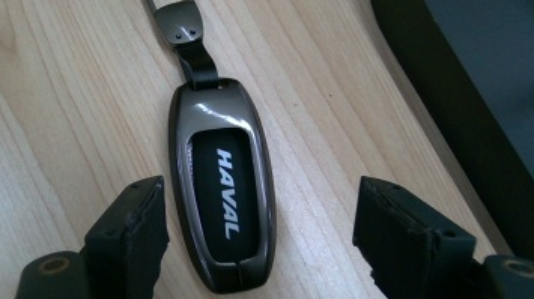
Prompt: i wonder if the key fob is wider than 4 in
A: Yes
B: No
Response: B

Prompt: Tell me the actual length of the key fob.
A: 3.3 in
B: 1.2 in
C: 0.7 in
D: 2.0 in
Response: A

